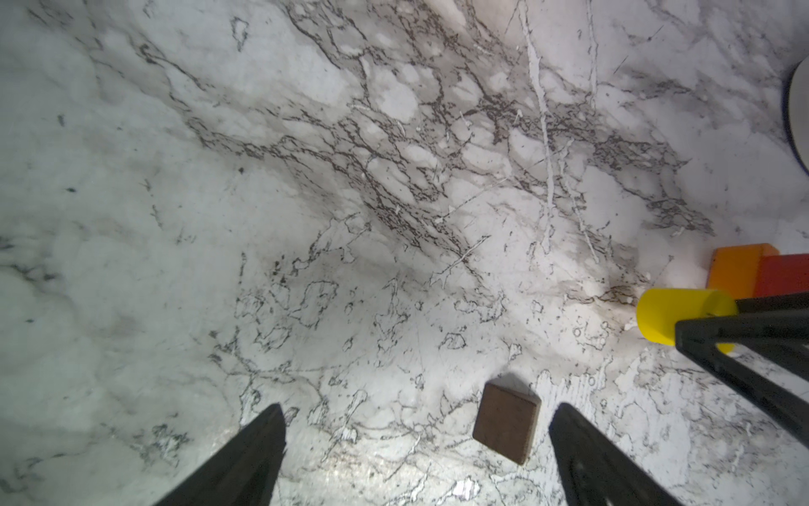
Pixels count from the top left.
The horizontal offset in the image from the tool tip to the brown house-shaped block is 5 cm to the right.
